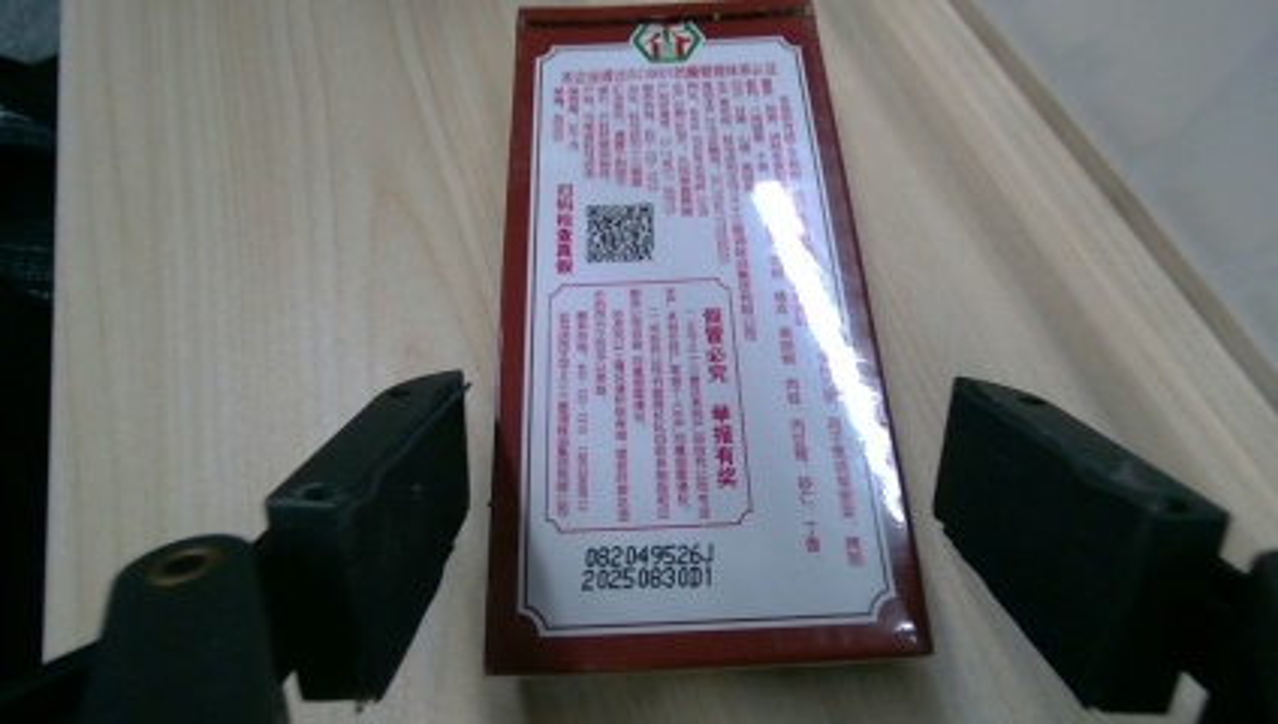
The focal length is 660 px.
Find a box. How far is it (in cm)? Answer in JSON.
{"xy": [703, 541], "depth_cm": 8.8}
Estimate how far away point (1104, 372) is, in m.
0.12
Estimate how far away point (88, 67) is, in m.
0.15
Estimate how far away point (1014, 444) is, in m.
0.07
